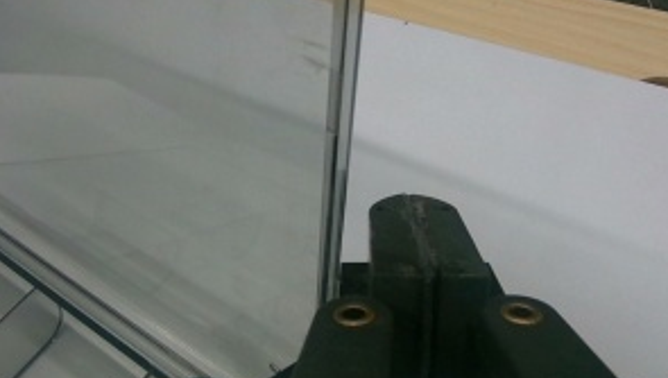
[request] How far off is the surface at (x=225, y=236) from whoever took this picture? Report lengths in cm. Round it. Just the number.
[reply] 21
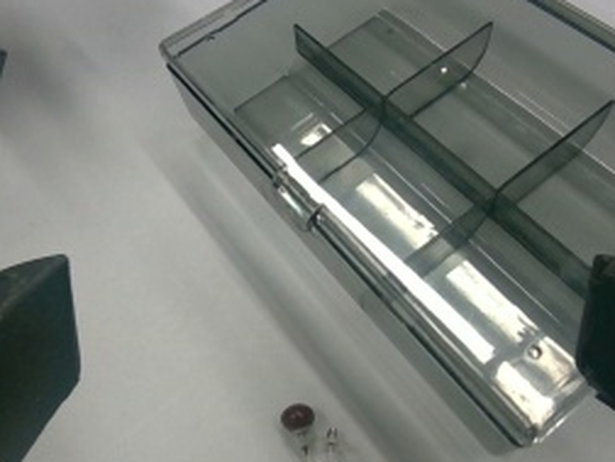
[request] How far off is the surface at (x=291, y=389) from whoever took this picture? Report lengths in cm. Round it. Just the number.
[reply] 19
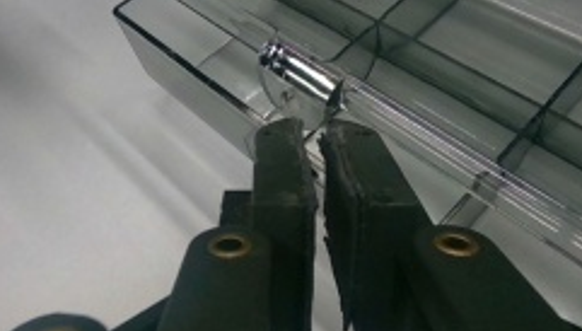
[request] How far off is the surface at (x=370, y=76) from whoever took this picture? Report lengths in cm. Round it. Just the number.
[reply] 19
